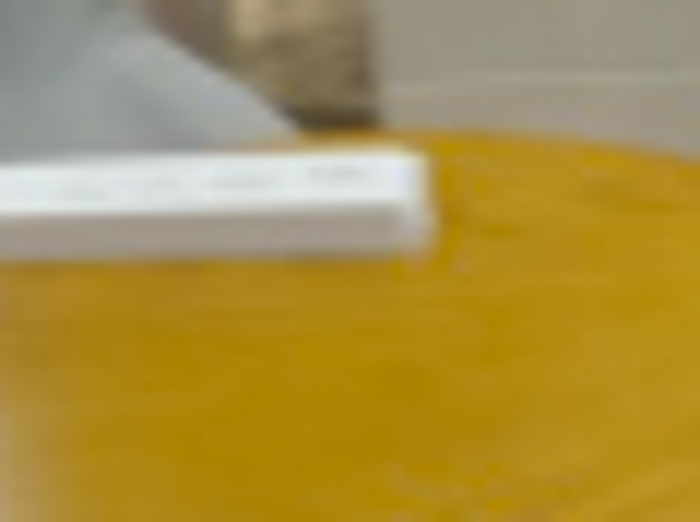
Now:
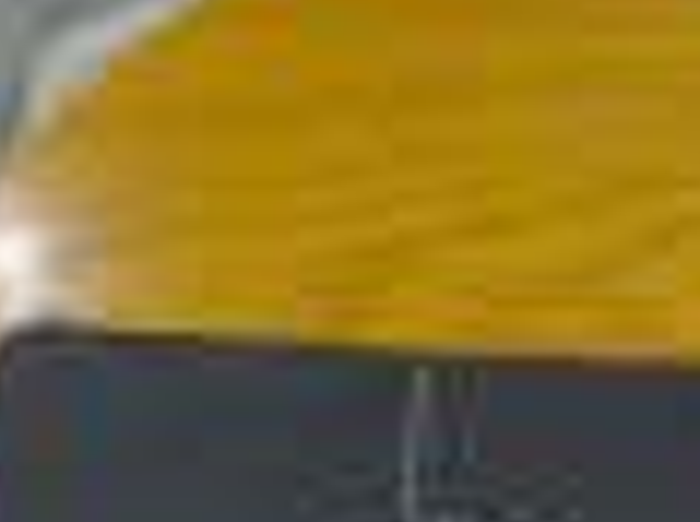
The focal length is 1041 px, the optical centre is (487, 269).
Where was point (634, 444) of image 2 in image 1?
out of view
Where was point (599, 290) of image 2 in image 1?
out of view
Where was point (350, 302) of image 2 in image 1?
out of view
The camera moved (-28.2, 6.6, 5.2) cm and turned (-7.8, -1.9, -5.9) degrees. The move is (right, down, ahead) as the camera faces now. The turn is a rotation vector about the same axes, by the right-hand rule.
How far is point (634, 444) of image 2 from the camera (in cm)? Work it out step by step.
In image 1: out of view, so can't triangulate
Depth ≈ 25.0 cm
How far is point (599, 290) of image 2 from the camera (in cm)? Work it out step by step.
In image 1: out of view, so can't triangulate
Depth ≈ 28.8 cm
